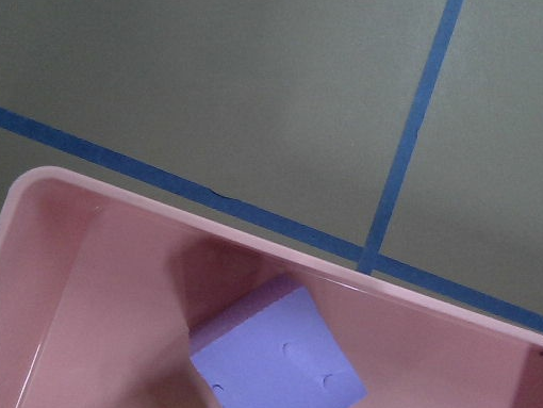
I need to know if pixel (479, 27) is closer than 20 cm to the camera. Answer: No.
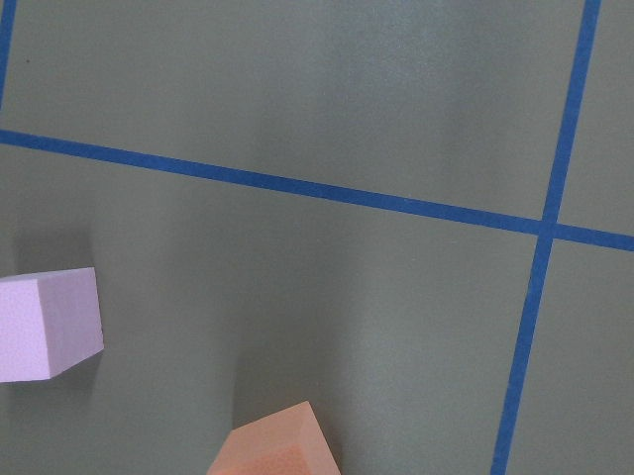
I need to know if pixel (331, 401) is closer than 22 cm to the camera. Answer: No.
